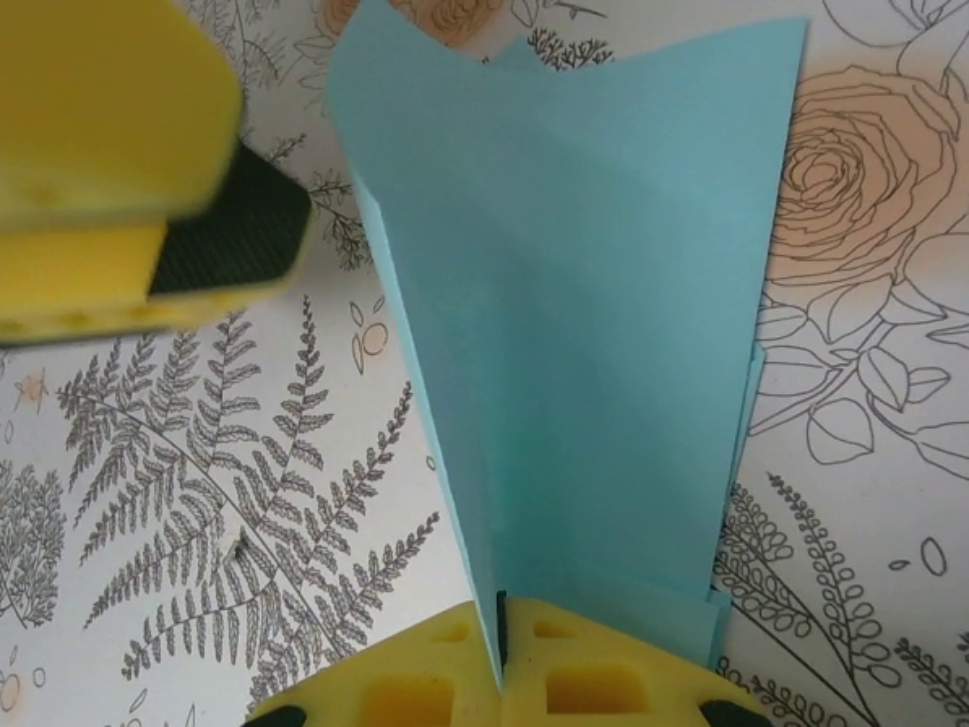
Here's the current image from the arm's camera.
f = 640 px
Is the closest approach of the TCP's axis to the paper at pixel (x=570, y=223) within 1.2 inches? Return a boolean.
False

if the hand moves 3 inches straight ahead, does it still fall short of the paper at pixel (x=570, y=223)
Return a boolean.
False

